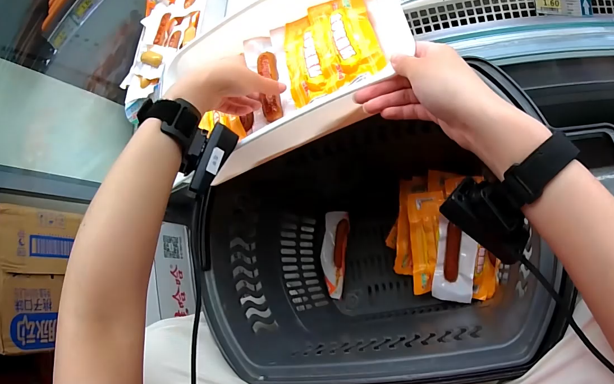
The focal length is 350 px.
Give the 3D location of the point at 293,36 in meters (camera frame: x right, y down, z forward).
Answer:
(-0.029, -0.204, 0.423)

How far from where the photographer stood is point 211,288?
0.497 metres

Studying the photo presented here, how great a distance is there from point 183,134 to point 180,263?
0.487m

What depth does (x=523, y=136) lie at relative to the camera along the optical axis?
18.3cm

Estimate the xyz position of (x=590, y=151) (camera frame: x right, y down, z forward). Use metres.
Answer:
(0.535, -0.107, 0.506)

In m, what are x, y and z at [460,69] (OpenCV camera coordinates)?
(0.099, -0.089, 0.213)

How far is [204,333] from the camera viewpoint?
1.510 ft

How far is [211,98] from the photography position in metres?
0.329

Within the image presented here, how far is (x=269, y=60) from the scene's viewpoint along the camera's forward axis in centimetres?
44.4

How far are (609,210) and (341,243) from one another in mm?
609

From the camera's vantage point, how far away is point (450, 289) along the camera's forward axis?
0.553 metres

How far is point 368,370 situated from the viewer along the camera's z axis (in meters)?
0.362

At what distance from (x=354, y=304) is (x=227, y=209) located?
13.69 inches

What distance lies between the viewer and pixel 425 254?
0.596m

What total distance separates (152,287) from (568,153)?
0.662 meters

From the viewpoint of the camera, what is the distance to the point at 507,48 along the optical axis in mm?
371

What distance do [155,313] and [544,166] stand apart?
64.9cm
